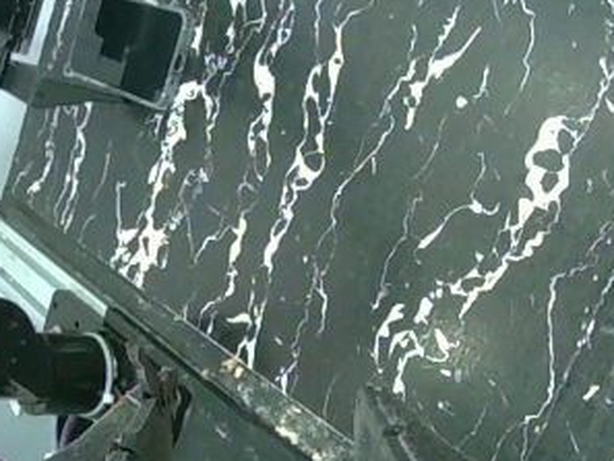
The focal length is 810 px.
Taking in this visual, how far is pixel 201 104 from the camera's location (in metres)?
0.59

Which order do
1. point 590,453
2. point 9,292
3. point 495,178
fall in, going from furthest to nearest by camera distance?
point 9,292
point 495,178
point 590,453

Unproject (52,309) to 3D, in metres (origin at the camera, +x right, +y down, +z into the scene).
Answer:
(-0.223, 0.069, 0.698)

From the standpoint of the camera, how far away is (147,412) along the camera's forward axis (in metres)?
0.12

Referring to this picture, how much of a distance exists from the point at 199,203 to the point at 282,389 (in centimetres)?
15.4

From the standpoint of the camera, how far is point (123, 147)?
2.136ft

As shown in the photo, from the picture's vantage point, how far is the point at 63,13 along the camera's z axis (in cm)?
59.4

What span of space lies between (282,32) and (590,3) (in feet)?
0.68

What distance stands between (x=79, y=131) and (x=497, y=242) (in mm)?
423

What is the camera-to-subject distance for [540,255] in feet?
1.29

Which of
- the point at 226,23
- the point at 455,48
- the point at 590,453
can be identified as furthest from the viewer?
the point at 226,23

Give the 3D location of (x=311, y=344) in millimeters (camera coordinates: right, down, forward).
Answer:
(2, 69, 485)

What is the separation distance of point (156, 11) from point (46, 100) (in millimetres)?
106

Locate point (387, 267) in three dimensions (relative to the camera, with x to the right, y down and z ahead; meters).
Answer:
(0.044, 0.021, 0.454)

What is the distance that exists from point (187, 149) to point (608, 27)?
30.8 centimetres

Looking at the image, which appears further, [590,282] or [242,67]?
[242,67]

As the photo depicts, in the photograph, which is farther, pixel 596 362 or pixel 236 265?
pixel 236 265

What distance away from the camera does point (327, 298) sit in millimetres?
481

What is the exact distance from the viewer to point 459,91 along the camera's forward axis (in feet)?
1.44

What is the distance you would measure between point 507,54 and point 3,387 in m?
0.38

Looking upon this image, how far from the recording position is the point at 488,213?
1.363ft

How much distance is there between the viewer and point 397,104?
18.32 inches

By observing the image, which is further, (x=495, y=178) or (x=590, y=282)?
(x=495, y=178)
